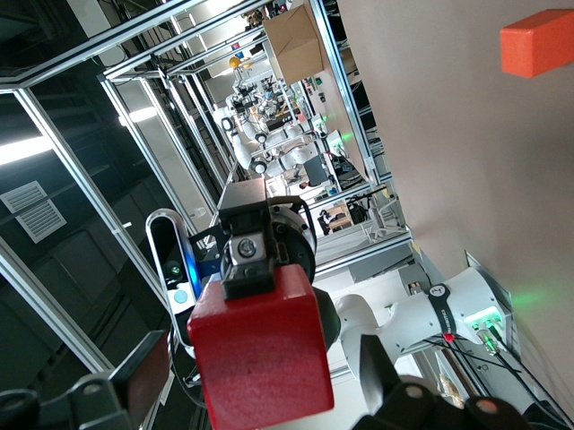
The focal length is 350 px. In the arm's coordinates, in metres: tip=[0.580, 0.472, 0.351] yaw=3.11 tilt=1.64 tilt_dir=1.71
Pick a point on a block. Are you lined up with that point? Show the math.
Block: at (260, 359)
Where the gripper would land, going straight down: (282, 336)
Gap right in the picture ≈ 0.003 m
Gap up in the picture ≈ 0.005 m (measured parallel to the ground, though from here the point appears below the landing spot)
Picture right, in the arm's axes = (cos(yaw), sin(yaw)) = (cos(3.11), sin(3.11)) = (-1.000, 0.032)
Picture up, in the arm's axes = (-sin(yaw), cos(yaw)) = (-0.032, -1.000)
Move = gap right × picture right + gap up × picture up = 0.003 × (-1.000, 0.032) + 0.005 × (-0.032, -1.000) = (-0.003, -0.005) m
Goal = tip + move = (0.580, 0.472) + (-0.003, -0.005) = (0.577, 0.467) m
Length of the move = √((-0.003)² + (-0.005)²) = 0.006 m
Lined up (within 0.02 m)? 0.006 < 0.02, so yes
